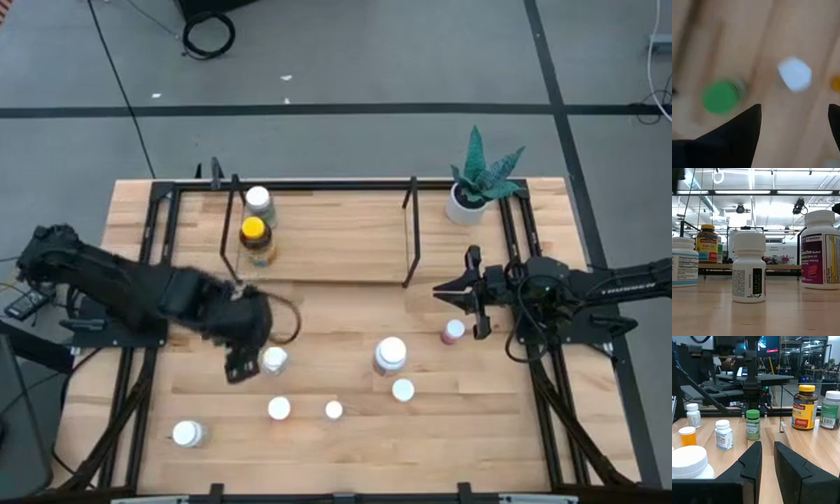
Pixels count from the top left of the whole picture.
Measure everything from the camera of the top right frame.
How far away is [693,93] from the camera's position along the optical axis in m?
0.32

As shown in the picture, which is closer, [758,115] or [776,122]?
[758,115]

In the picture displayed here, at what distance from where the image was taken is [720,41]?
300 millimetres

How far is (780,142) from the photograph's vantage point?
0.31 meters

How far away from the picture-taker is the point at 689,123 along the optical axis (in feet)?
1.06

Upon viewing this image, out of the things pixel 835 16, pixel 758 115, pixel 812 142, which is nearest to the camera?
pixel 758 115

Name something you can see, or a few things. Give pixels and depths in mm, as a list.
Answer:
- small white-capped bottle [794,73]: 210 mm
- green-capped bottle [720,96]: 211 mm

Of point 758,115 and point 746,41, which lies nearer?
point 758,115

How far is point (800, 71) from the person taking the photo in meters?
0.21

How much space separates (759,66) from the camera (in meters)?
0.30

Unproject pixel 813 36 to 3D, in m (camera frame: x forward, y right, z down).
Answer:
(0.282, 0.111, -0.094)

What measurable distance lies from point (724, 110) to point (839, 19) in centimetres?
26.7

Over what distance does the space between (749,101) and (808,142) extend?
153mm

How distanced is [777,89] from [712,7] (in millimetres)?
193

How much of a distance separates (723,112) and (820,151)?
23.3cm

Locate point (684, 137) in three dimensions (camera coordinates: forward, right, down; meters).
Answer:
(0.327, -0.139, 0.106)

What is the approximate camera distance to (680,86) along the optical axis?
31.6cm

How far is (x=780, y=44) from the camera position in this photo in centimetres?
28.9
